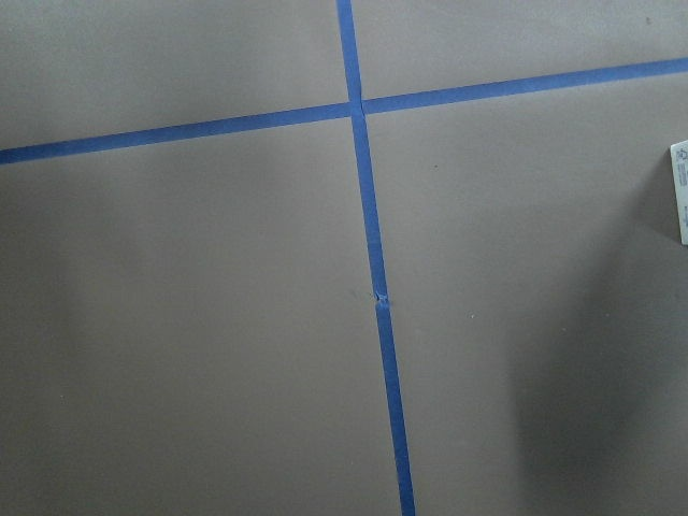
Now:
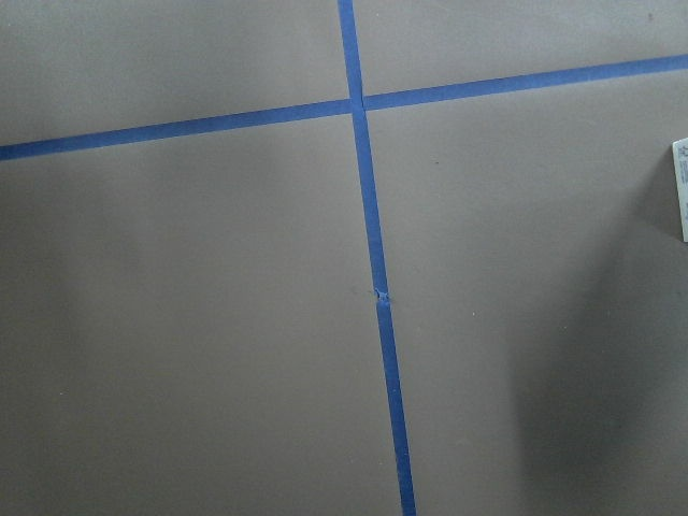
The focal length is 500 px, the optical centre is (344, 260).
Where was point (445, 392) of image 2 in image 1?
[444, 395]
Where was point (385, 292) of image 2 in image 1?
[384, 295]
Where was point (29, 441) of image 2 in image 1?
[30, 443]
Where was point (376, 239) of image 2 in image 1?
[376, 242]
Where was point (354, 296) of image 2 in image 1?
[353, 298]
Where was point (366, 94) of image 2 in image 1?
[365, 97]
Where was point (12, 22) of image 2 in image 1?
[12, 26]
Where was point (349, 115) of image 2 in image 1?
[349, 119]
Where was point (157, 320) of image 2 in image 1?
[157, 323]
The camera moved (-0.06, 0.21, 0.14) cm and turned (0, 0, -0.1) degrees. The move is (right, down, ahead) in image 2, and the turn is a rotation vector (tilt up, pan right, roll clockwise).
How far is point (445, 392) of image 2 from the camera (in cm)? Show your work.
In image 1: (444, 395)
Lens distortion: small
With the camera's turn undone = (444, 395) rotated by (0, 0, 0.1) degrees = (444, 395)
Parallax in y = 395 - 392 = 3 px, too small to triangulate
Depth ≈ 35.7 cm
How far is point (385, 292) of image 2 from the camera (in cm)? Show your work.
In image 1: (384, 295)
Lens distortion: small
With the camera's turn undone = (384, 295) rotated by (0, 0, 0.1) degrees = (384, 295)
Parallax in y = 295 - 292 = 3 px, too small to triangulate
Depth ≈ 35.3 cm
